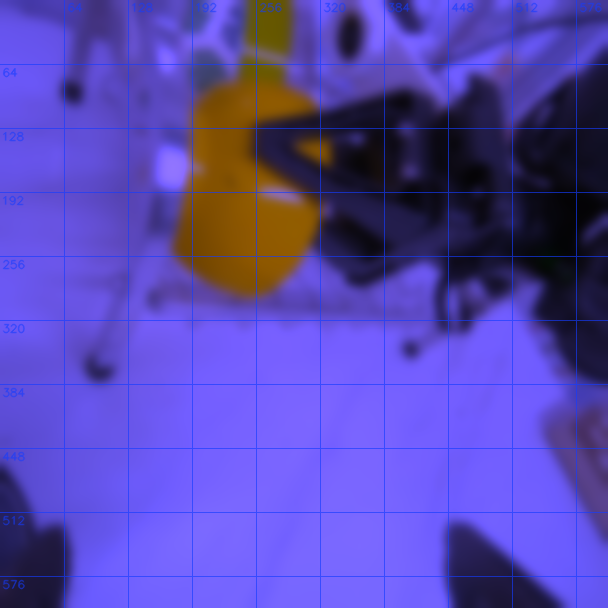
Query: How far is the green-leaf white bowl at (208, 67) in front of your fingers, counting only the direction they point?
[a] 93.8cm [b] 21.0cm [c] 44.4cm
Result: [b] 21.0cm
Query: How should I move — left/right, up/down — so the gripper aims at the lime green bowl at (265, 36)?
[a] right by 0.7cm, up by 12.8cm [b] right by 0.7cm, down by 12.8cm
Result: [a] right by 0.7cm, up by 12.8cm
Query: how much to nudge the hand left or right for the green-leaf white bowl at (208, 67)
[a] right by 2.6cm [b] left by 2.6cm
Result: [b] left by 2.6cm
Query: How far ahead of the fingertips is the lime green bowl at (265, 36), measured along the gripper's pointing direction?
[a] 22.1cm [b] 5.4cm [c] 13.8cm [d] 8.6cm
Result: [a] 22.1cm
